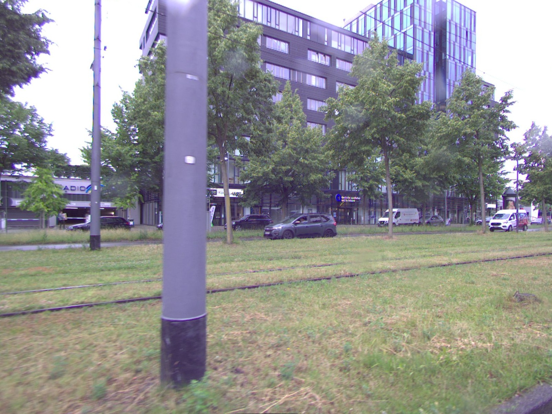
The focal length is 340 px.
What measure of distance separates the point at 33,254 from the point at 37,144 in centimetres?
1449

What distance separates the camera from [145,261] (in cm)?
929

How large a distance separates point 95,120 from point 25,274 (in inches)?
255

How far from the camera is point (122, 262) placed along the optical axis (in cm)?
928

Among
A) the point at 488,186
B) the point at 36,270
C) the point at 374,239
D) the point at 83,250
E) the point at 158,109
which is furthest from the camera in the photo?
the point at 488,186

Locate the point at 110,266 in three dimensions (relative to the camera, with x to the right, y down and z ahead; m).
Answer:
(-4.17, 1.45, 8.53)

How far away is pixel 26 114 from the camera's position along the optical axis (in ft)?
61.1

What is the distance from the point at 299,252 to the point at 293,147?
19.0 metres

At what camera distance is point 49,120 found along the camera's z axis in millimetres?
20079

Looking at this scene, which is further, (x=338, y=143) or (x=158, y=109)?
(x=338, y=143)

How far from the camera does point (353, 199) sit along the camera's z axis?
51833 mm

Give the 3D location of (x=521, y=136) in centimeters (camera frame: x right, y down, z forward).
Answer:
(2229, -616, 3115)

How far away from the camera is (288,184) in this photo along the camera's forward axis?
2729cm

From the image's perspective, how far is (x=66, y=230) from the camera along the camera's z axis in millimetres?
20471

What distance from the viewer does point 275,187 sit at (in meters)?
29.0

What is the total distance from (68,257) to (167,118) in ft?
33.7

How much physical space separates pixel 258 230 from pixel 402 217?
22753mm

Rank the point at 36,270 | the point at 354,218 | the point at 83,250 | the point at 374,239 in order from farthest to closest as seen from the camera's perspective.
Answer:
the point at 354,218
the point at 374,239
the point at 83,250
the point at 36,270

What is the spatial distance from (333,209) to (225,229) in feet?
123

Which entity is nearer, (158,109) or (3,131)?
(158,109)

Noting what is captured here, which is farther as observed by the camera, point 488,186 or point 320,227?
point 488,186

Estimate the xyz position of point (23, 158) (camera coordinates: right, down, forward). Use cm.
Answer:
(-1502, -276, 2009)

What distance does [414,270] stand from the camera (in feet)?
27.2
